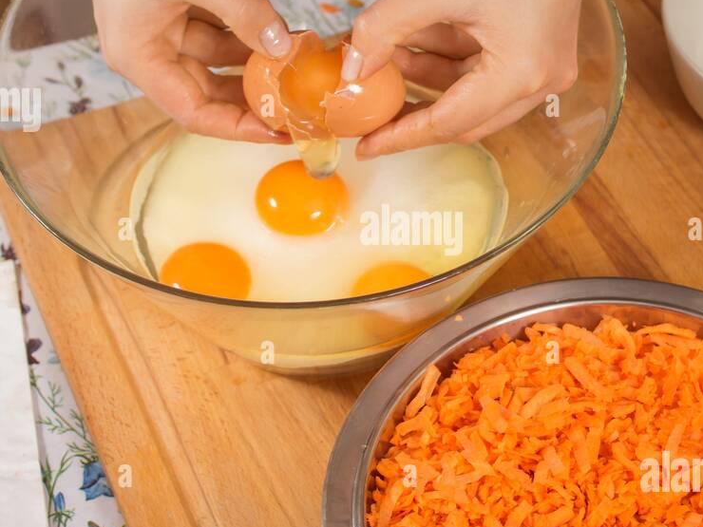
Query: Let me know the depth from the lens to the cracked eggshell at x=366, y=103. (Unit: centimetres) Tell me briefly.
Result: Roughly 79.0 centimetres from the viewpoint.
